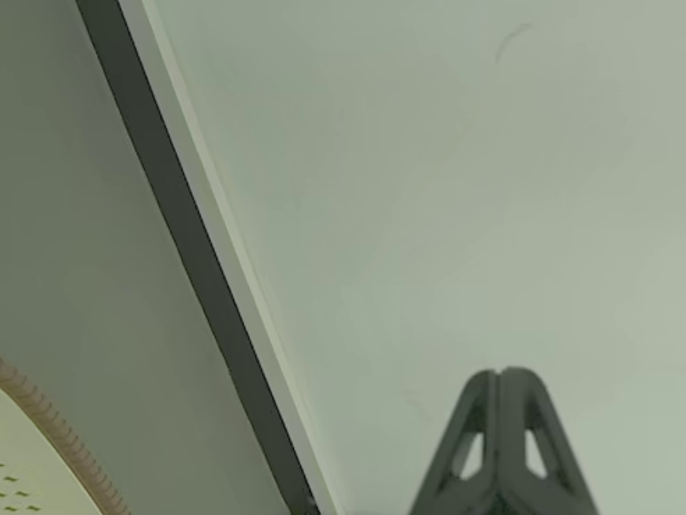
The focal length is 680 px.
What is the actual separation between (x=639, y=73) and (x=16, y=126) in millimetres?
498

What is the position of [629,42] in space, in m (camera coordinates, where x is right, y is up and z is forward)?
(0.225, 0.172, 0.533)

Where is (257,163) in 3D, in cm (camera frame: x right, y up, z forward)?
(-7.8, 8.6, 70.2)

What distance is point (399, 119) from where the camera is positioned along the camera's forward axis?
2.083ft

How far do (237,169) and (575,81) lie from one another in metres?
0.331

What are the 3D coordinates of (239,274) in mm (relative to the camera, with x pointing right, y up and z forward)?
(-106, -20, 760)

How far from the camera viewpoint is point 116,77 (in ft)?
2.269

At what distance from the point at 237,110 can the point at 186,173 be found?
0.088 metres

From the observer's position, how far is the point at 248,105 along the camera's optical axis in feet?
2.205

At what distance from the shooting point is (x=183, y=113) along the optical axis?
0.688 m

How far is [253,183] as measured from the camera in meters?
0.715

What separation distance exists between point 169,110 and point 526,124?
32.7cm

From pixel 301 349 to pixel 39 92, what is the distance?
0.334 meters

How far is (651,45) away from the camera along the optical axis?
1.718ft

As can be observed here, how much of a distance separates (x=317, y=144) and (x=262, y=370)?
25.9 centimetres

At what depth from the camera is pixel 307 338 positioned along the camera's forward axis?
0.766m

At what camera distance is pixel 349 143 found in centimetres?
66.3

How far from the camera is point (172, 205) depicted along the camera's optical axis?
0.743 metres
